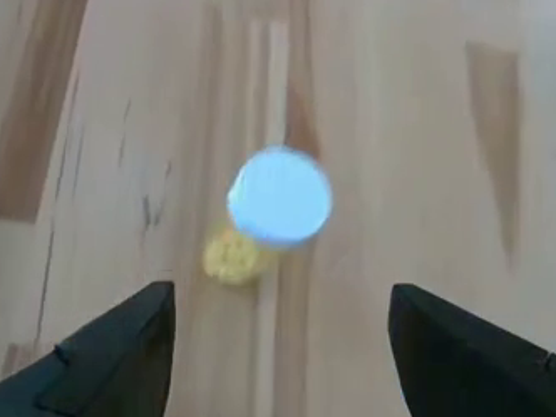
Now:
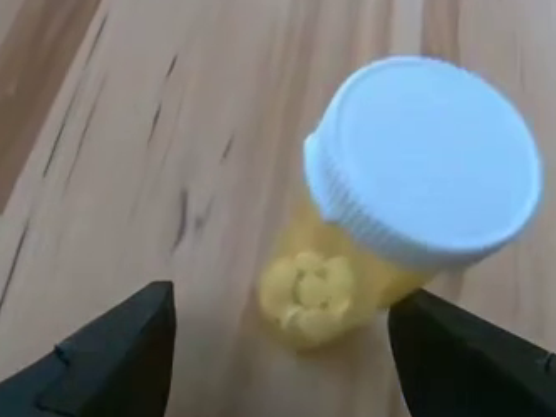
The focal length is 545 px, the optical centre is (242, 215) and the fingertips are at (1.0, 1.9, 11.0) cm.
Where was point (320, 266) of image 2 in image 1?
[238, 240]
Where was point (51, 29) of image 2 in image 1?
[41, 94]
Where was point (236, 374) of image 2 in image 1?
[191, 308]
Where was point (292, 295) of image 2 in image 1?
[222, 258]
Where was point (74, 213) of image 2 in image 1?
[80, 220]
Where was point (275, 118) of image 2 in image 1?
[198, 143]
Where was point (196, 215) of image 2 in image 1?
[155, 213]
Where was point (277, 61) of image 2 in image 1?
[195, 101]
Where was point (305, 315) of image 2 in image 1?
[231, 268]
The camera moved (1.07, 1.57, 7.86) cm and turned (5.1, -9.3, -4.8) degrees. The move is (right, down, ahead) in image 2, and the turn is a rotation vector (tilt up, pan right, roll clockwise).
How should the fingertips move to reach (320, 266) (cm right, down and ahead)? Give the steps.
In image 1: (238, 240)
Lens distortion: small
With the camera's turn undone = (238, 240) rotated by (-5.1, 9.3, 4.8) degrees = (323, 293)
Parallax in y = 293 - 266 = 27 px
Pixels from centre = 293 - 215 = 78 px
Depth = (focal length * move down - pixels from centre * move ahead) / parallax = (545 * 1.57 - 78 * 7.86) / 27 = (855.65 - 613.08) / 27 = 242.57 / 27 = 9.0 cm
Right of the camera = (x - centre x) * depth / focal length = (320 - 242) * 9.0 / 545 = 1.3 cm
Down from the camera = (y - centre y) * depth / focal length = (266 - 215) * 9.0 / 545 = 0.8 cm
Offset = (right, down, depth) - fingertips = (1.3, 0.8, 9.0) - (1.0, 1.9, 11.0) = (0.3, -1.1, -2.0) cm
Between the fingers? maybe
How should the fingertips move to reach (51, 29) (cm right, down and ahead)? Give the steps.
In image 1: (41, 94)
Lens distortion: small
With the camera's turn undone = (41, 94) rotated by (-5.1, 9.3, 4.8) degrees = (147, 136)
Parallax in y = 136 - 29 = 107 px
Pixels from centre = 136 - 215 = -79 px
Depth = (focal length * move down - pixels from centre * move ahead) / parallax = (545 * 1.57 - (-79) * 7.86) / 107 = (855.65 - (-620.94)) / 107 = 1476.59 / 107 = 13.8 cm
Right of the camera = (x - centre x) * depth / focal length = (51 - 242) * 13.8 / 545 = -4.8 cm
Down from the camera = (y - centre y) * depth / focal length = (29 - 215) * 13.8 / 545 = -4.7 cm
Offset = (right, down, depth) - fingertips = (-4.8, -4.7, 13.8) - (1.0, 1.9, 11.0) = (-5.8, -6.6, 2.8) cm
Between the fingers? no
